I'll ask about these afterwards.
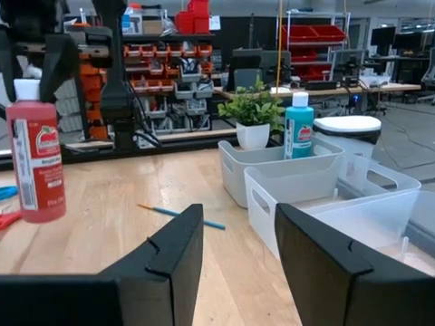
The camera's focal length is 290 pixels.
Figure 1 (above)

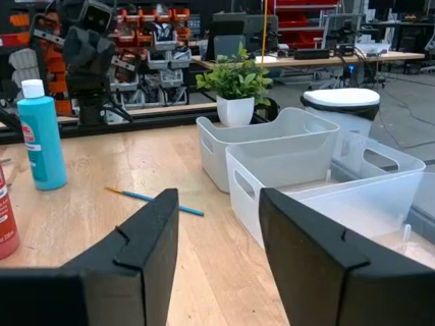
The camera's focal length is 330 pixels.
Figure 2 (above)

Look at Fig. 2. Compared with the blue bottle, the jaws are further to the right in the image.
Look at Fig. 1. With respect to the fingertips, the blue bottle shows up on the right side of the frame.
